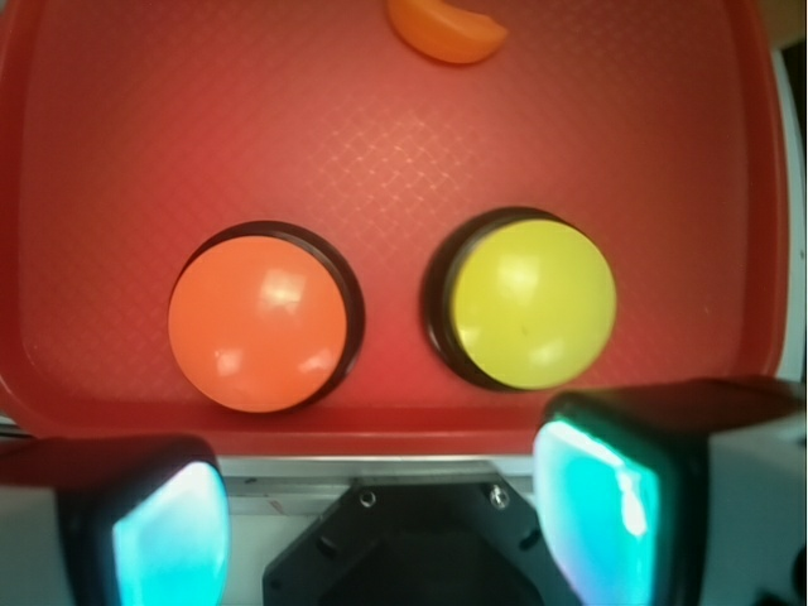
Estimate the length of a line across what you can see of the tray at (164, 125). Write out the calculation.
Actual size: about 19.7 cm
Edge pixels: (393, 34), (393, 453)
Apparent size = 453 - 34 = 419 px
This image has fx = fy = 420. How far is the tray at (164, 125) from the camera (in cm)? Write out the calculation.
Distance = focal length * actual size / apparent size = 420 * 19.7 / 419 = 19.7 cm
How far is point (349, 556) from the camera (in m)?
0.178
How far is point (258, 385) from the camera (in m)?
0.160
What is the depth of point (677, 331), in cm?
21.2
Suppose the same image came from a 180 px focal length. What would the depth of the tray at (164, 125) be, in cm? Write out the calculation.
Distance = focal length * actual size / apparent size = 180 * 19.7 / 419 = 8.5 cm
